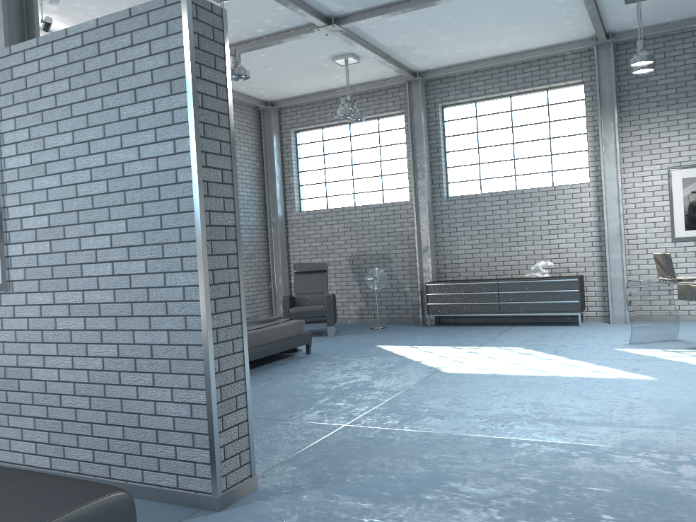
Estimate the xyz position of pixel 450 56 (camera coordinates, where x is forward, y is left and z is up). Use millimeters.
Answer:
(9212, -1503, 3001)

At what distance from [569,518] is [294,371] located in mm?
4168

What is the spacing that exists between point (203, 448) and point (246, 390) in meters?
0.36

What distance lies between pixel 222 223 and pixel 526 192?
23.5 feet

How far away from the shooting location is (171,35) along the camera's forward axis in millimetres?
3041

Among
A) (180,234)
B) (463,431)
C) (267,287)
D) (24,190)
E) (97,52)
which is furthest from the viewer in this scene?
(267,287)

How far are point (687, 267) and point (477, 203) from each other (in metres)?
3.06

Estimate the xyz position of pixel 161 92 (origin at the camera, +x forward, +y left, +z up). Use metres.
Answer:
(3.08, 0.92, 0.83)

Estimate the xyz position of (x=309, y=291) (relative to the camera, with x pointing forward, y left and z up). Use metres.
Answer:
(9.81, 0.60, -0.48)

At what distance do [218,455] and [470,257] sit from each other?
737 centimetres

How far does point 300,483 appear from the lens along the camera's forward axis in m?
3.32

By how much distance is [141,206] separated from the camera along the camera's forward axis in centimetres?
317

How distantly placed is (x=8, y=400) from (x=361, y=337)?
5714mm

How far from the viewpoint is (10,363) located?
370cm

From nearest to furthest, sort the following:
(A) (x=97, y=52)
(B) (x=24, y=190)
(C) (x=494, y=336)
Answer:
(A) (x=97, y=52)
(B) (x=24, y=190)
(C) (x=494, y=336)

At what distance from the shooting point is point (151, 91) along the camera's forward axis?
10.2 feet

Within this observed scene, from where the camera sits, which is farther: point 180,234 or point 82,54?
point 82,54

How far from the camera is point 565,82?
913cm

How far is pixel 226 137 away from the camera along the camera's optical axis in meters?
3.21

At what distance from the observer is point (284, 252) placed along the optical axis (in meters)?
11.3

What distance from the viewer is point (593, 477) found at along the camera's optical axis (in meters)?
3.14

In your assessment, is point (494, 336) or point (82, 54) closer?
point (82, 54)

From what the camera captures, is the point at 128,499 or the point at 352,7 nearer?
the point at 128,499
